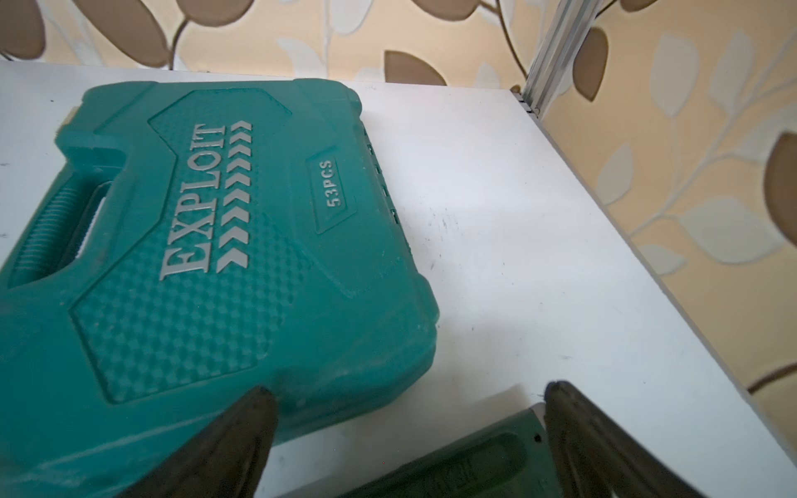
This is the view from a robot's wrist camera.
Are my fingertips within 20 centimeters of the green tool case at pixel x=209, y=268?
Yes.
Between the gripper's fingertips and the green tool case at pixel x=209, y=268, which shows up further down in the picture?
The gripper's fingertips.
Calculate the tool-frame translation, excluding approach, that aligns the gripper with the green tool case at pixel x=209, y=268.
Left: 9.4 centimeters / up: 2.3 centimeters.
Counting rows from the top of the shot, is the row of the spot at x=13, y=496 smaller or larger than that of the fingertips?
Larger.
